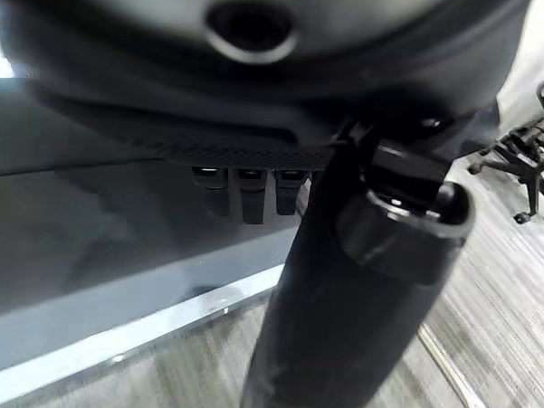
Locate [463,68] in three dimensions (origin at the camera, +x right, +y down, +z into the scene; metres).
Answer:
(0.034, -0.024, 0.048)

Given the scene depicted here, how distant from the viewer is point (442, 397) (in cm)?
61.2

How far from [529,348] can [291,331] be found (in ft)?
3.644

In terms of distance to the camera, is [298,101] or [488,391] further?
[488,391]

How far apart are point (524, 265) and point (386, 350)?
1.300 m

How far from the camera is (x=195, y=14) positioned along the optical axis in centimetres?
4.3

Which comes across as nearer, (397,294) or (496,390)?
(397,294)

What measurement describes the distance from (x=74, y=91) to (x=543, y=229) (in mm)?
1655

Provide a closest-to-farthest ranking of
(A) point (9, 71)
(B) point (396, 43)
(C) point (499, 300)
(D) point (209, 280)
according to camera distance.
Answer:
(B) point (396, 43), (A) point (9, 71), (D) point (209, 280), (C) point (499, 300)

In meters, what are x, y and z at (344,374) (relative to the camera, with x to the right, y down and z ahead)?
(0.020, 0.047, 0.072)

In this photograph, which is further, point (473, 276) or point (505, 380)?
point (473, 276)

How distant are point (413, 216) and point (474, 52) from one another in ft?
0.096

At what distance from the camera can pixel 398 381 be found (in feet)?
1.993

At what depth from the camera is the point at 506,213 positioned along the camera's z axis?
3.744 feet

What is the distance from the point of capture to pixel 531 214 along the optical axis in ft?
3.826

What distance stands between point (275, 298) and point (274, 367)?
0.072 ft

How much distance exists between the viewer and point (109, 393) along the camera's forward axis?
46.4 centimetres

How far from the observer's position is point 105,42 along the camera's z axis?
0.046m

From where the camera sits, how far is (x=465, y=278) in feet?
2.823

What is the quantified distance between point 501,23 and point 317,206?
4.6cm

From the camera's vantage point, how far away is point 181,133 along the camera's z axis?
6.3cm

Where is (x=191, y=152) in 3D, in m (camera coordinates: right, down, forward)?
(-0.020, -0.013, 0.070)

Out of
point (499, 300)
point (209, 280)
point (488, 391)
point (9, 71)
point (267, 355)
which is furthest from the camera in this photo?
point (499, 300)
